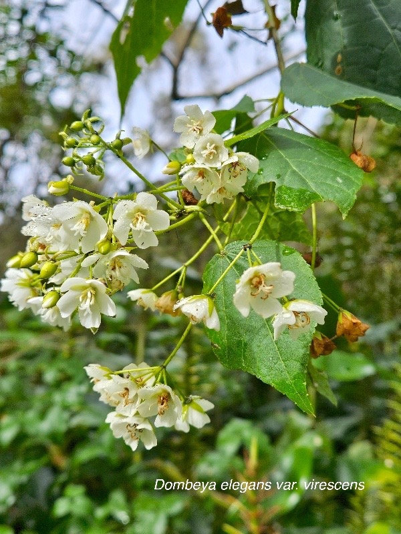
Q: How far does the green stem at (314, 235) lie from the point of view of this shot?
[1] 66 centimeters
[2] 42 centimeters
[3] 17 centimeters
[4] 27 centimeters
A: [4] 27 centimeters
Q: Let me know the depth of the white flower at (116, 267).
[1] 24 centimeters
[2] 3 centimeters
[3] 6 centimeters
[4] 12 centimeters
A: [1] 24 centimeters
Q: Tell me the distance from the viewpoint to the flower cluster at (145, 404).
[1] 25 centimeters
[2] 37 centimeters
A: [1] 25 centimeters
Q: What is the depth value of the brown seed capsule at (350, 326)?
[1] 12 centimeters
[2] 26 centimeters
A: [2] 26 centimeters
